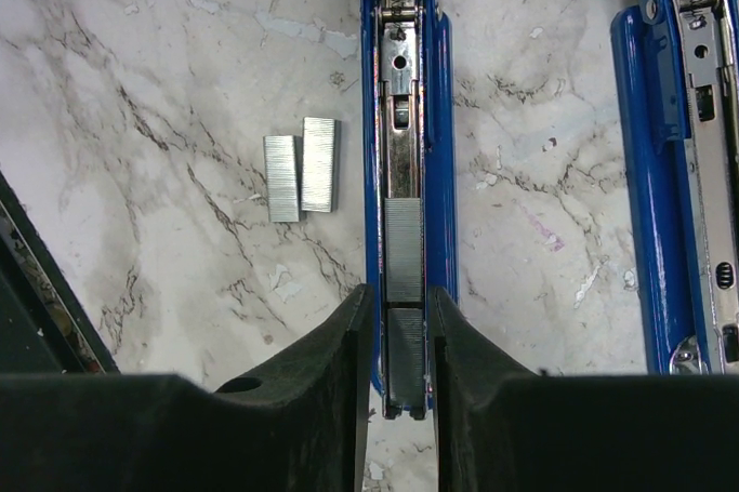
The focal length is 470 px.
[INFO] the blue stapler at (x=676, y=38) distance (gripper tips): 4.5 in.
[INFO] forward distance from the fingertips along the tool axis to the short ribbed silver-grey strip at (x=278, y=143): 2.4 in.
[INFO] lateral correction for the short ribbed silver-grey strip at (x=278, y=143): Left.
